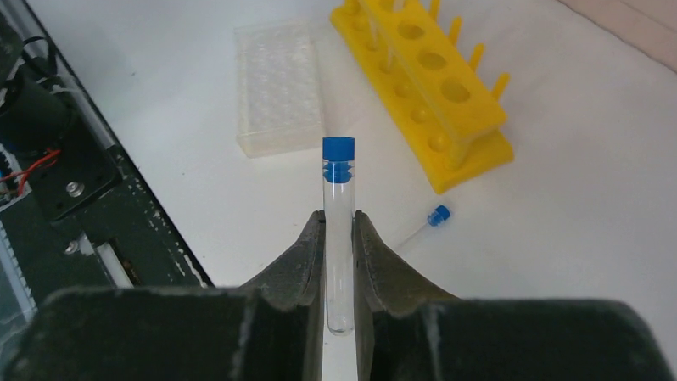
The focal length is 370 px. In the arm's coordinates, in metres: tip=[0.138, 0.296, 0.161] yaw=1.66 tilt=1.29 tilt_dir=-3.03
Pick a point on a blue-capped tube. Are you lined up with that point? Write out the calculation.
Blue-capped tube: at (338, 145)
Going straight down, the gripper lands at: (341, 219)
Error right in the image ≈ 0.001 m
Error up in the image ≈ 0.021 m
Image right, in the arm's axes = (cos(yaw), sin(yaw)) = (cos(1.66), sin(1.66)) = (-0.089, 0.996)
Image up, in the arm's axes = (-sin(yaw), cos(yaw)) = (-0.996, -0.089)
Move = error right · image right + error up · image up = 0.001 · (-0.089, 0.996) + 0.021 · (-0.996, -0.089) = (-0.021, -0.001) m
Target = tip + move = (0.138, 0.296) + (-0.021, -0.001) = (0.117, 0.295) m
Length of the move = √((-0.021)² + (-0.001)²) = 0.021 m
Lined up (within 0.02 m)? 0.021 ≥ 0.02, so no
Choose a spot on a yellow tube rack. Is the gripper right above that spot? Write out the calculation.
Yellow tube rack: at (445, 109)
Going straight down, the gripper lands at: (341, 219)
Error right in the image ≈ 0.066 m
Error up in the image ≈ 0.096 m
Image right, in the arm's axes = (cos(yaw), sin(yaw)) = (cos(1.66), sin(1.66)) = (-0.089, 0.996)
Image up, in the arm's axes = (-sin(yaw), cos(yaw)) = (-0.996, -0.089)
Move = error right · image right + error up · image up = 0.066 · (-0.089, 0.996) + 0.096 · (-0.996, -0.089) = (-0.101, 0.057) m
Target = tip + move = (0.138, 0.296) + (-0.101, 0.057) = (0.037, 0.353) m
Length of the move = √((-0.101)² + 0.057²) = 0.116 m
Lined up (within 0.02 m)? 0.116 ≥ 0.02, so no
